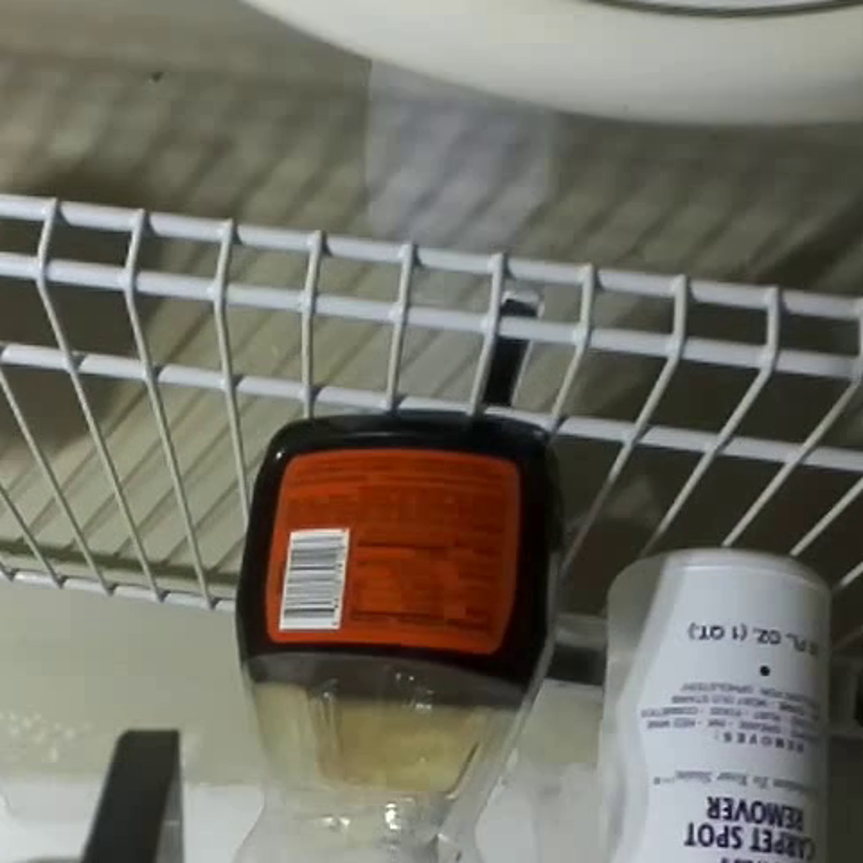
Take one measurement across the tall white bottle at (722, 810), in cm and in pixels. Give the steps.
True size ≈ 7.2 cm
Edges: (605, 807), (824, 813)
Size in pixels = √((824 - 605)² + (813 - 807)²) = 219 px
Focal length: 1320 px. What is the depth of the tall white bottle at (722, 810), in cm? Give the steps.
Depth = focal length · true size / size in pixels = 1320 · 7.2 / 219 = 43.4 cm
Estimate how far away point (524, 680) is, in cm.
39.3
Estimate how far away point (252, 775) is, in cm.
65.0
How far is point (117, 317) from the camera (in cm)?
74.8
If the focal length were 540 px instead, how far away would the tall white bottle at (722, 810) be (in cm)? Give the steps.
Depth = focal length · true size / size in pixels = 540 · 7.2 / 219 = 17.8 cm
